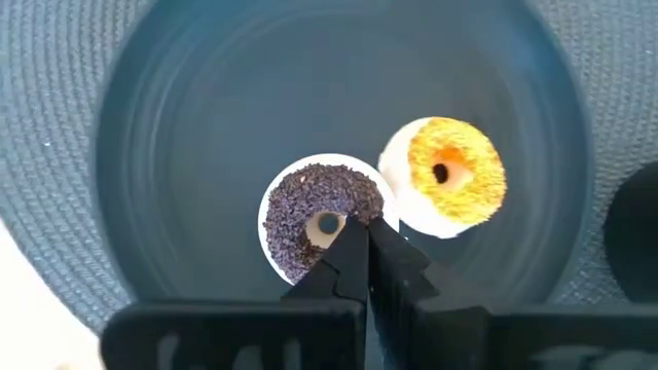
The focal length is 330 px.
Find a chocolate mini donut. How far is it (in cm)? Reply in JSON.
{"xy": [323, 189], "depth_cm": 11.1}
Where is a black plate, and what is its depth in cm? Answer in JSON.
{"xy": [257, 83], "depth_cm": 15.1}
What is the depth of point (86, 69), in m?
0.156
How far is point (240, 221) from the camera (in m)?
0.145
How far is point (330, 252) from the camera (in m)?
0.080
